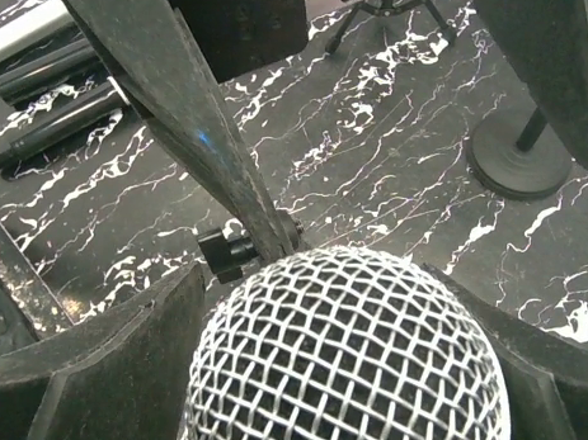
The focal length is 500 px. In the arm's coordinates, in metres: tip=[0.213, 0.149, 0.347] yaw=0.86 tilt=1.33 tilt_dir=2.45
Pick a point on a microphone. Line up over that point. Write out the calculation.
Microphone: at (346, 387)
Going straight down, the gripper lands at: (306, 275)
Offset right in the picture ≈ 0.010 m
Offset up in the picture ≈ -0.040 m
Picture right, in the arm's axes = (cos(yaw), sin(yaw)) = (cos(0.86), sin(0.86)) = (0.652, 0.758)
Picture up, in the arm's axes = (-sin(yaw), cos(yaw)) = (-0.758, 0.652)
Move = offset right · picture right + offset up · picture up = 0.010 · (0.652, 0.758) + (-0.040) · (-0.758, 0.652) = (0.037, -0.019) m
Goal = tip + move = (0.213, 0.149) + (0.037, -0.019) = (0.250, 0.130) m
Distance to move = √(0.037² + (-0.019)²) = 0.042 m
Already lined up (within 0.02 m)? 0.042 ≥ 0.02, so no
